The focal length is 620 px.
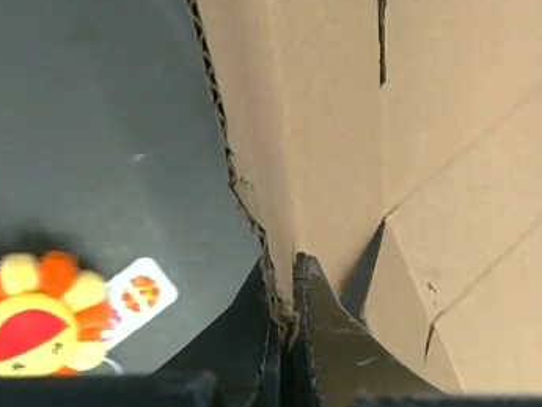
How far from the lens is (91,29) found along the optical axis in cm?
25.0

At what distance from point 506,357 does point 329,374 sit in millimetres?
251

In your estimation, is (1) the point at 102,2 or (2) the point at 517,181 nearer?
(1) the point at 102,2

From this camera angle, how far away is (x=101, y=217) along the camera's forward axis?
0.269 m

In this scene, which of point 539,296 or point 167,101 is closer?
point 167,101

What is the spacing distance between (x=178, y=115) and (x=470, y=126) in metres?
0.127

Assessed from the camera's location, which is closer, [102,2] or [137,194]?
[102,2]

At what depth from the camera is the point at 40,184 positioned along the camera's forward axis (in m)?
0.258

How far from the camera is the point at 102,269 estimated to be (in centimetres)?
27.4

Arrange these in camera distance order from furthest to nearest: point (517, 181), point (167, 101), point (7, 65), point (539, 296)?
point (539, 296) → point (517, 181) → point (167, 101) → point (7, 65)

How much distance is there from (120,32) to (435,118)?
135mm

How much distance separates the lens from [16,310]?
24.6 cm

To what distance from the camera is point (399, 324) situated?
242 millimetres

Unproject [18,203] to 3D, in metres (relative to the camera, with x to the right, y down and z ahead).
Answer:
(-0.105, 0.000, 0.256)

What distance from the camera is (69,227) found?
0.872 feet

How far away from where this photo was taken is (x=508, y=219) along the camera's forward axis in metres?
0.287

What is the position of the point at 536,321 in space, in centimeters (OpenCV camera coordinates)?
(13.5, 6.0, 31.0)

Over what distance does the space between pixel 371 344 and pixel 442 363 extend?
0.643 feet

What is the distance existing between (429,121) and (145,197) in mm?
126

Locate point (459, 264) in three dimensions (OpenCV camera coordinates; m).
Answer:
(0.084, 0.027, 0.271)

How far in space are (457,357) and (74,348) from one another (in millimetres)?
169

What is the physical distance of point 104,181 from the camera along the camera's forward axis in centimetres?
26.6

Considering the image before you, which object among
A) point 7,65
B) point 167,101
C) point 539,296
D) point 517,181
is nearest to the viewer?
point 7,65
